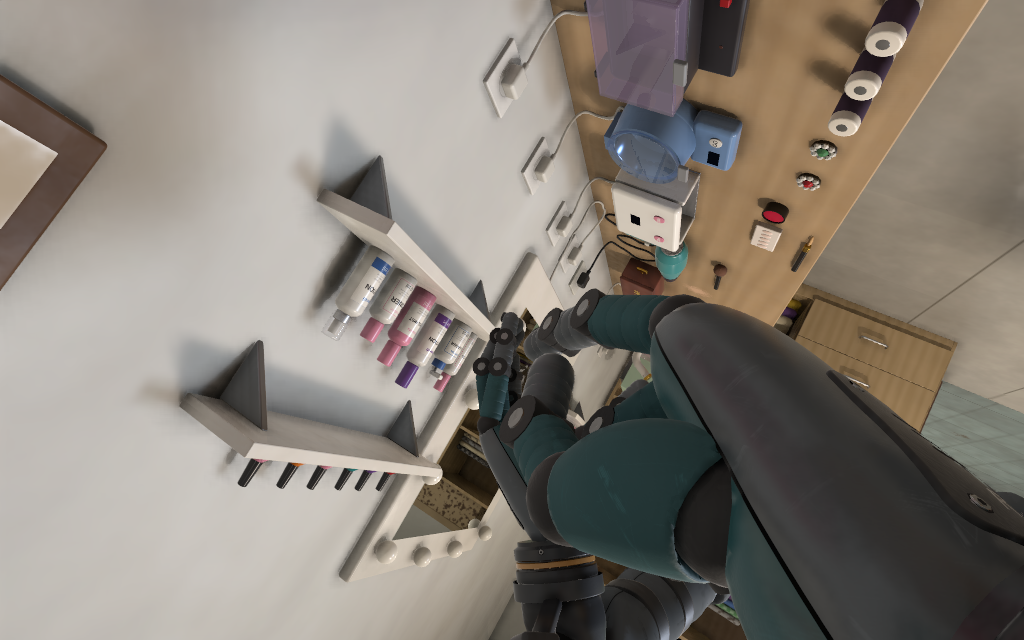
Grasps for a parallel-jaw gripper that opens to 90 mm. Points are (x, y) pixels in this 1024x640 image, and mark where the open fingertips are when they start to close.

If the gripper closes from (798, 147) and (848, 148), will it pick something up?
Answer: Yes

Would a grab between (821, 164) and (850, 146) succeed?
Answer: No

